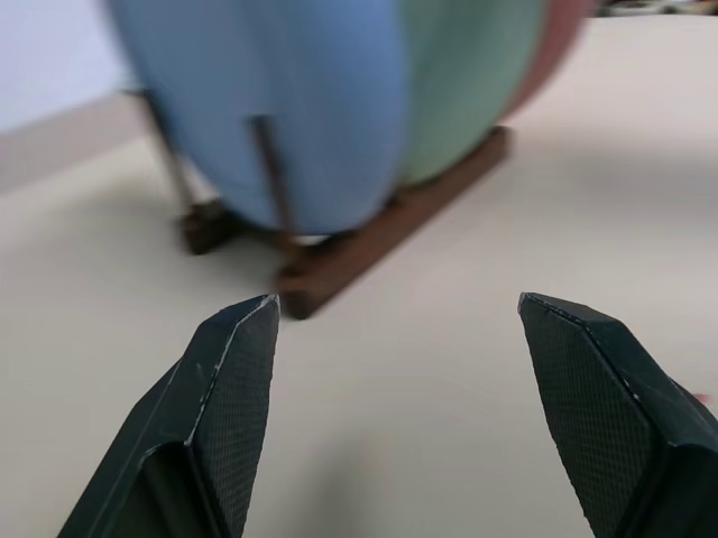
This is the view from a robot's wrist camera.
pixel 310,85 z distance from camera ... 14 cm
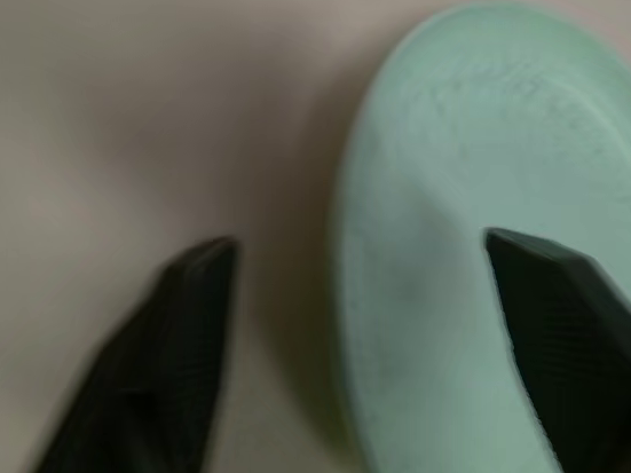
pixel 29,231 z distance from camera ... 9 cm
